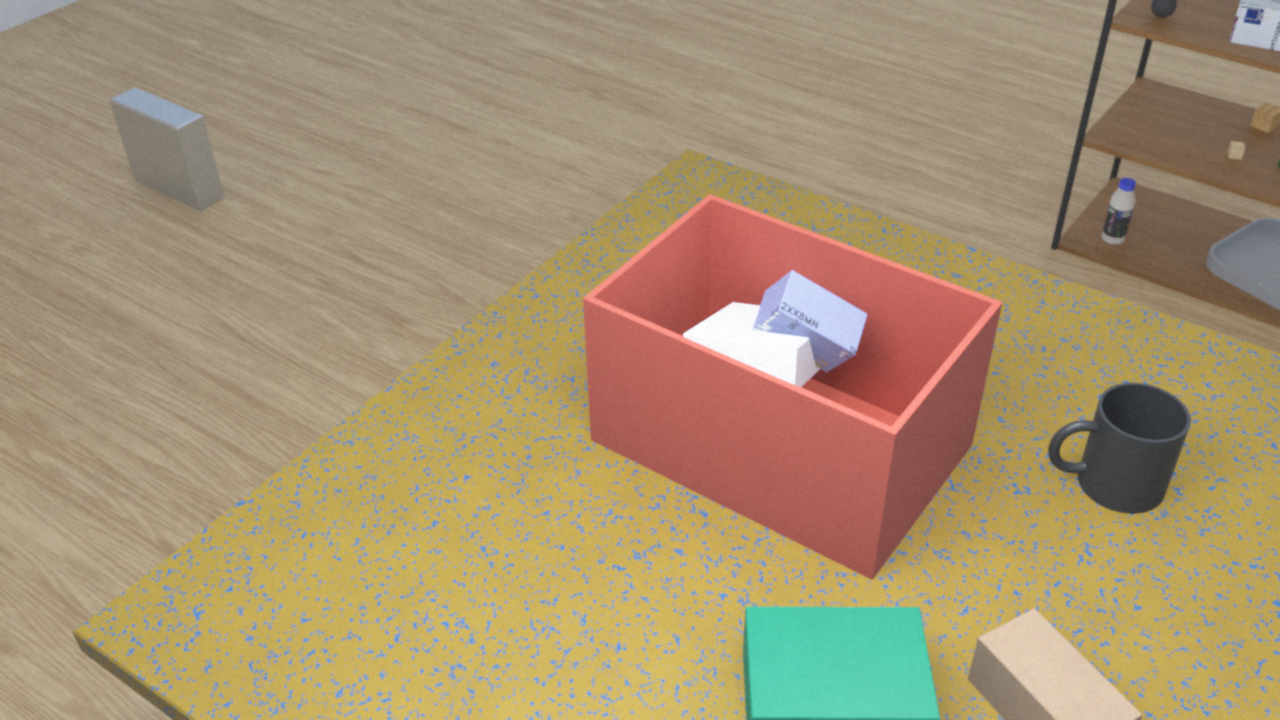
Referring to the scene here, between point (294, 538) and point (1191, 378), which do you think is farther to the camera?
point (1191, 378)

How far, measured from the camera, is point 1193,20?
2.27m

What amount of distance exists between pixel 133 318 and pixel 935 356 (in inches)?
70.56

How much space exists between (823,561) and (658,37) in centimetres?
245.1

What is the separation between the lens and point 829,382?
4.149 feet

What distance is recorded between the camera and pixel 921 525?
44.45 inches

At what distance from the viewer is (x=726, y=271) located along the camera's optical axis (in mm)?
1266

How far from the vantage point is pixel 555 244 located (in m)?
2.62

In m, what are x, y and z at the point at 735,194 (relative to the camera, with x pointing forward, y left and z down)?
(1.540, -0.115, -0.199)

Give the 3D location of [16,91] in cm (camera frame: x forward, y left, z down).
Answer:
(315.7, 154.0, -66.3)

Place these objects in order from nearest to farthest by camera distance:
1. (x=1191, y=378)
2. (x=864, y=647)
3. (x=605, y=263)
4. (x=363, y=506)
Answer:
(x=864, y=647), (x=363, y=506), (x=1191, y=378), (x=605, y=263)

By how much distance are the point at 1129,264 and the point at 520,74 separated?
4.988 ft

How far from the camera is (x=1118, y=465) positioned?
3.633 feet

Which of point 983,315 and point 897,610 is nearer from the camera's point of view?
point 897,610

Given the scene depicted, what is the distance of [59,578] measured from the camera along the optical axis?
6.437 ft

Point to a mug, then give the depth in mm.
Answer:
(1123, 457), 1100 mm

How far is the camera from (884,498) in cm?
101.8

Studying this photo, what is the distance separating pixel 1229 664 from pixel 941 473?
0.28m
